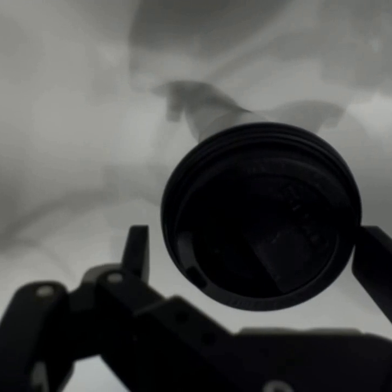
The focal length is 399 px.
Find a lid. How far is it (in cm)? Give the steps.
Position in the image: (260, 212)
Opposite edges: (165, 187), (353, 243)
Span in the image = √((353 − 165)² + (243 − 187)²) = 196 px
Physical span ≈ 7.8 cm
Distance = focal length × physical span ÷ span in the image = 399 × 7.8 ÷ 196 = 15.9 cm
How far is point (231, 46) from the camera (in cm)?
21.8
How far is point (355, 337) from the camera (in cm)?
9.5
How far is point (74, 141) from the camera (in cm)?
24.5
